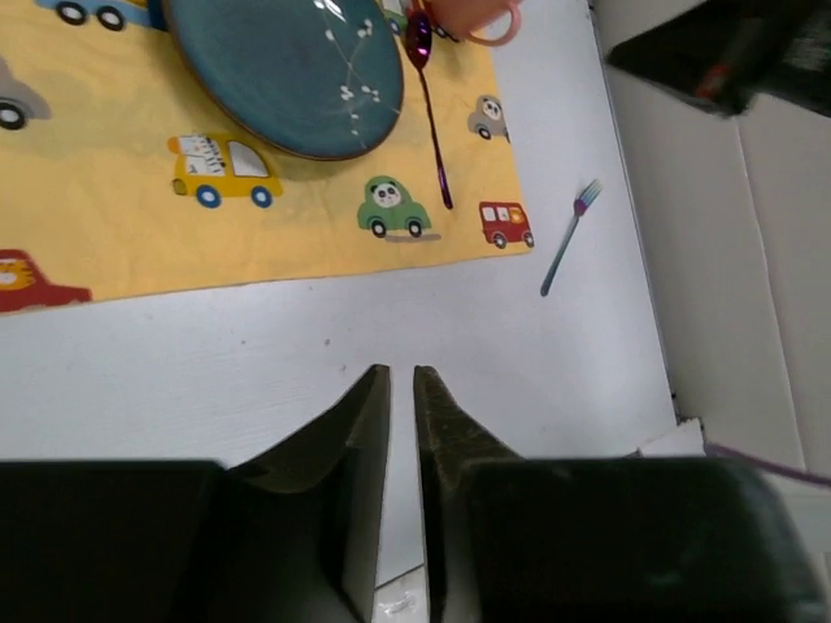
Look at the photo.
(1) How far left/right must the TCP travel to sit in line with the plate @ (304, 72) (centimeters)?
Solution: 9 centimeters to the left
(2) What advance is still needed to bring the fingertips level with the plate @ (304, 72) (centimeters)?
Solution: 37 centimeters
